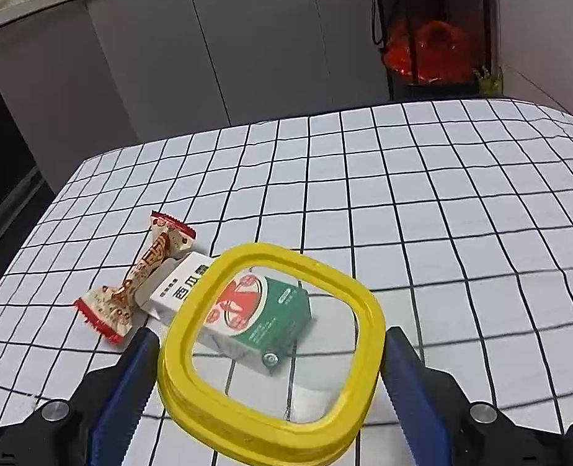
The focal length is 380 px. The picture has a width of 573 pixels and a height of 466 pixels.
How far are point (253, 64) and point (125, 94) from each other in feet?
1.524

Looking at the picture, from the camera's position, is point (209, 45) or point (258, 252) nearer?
point (258, 252)

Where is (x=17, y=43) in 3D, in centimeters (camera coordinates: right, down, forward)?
(-66.4, -48.5, 69.0)

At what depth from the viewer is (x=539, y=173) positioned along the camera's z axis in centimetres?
31.3

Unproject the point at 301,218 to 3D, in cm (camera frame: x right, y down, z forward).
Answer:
(1.3, -1.2, 33.0)

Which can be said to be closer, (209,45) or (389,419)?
(389,419)

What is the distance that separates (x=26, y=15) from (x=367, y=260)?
1.036 meters

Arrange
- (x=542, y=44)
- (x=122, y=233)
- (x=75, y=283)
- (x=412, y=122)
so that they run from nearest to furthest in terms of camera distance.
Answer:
(x=75, y=283) → (x=122, y=233) → (x=412, y=122) → (x=542, y=44)

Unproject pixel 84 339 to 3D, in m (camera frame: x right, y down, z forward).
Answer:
(-0.164, 0.085, 0.270)

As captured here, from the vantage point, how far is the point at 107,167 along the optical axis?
19.66 inches

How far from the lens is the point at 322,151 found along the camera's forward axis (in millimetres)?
412

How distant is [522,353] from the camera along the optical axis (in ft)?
0.626

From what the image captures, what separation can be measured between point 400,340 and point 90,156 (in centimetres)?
112.0

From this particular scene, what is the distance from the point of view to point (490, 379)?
186 millimetres

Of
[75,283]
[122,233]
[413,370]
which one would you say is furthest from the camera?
[122,233]

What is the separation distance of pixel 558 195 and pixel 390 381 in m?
0.293

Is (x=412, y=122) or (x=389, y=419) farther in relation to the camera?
(x=412, y=122)

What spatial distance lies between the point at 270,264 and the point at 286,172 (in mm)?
270

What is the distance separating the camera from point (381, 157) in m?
0.381

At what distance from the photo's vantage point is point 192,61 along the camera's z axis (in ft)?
3.634

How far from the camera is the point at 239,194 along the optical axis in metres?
0.378

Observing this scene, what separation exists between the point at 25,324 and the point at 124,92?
1102 mm

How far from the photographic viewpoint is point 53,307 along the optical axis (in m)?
0.306
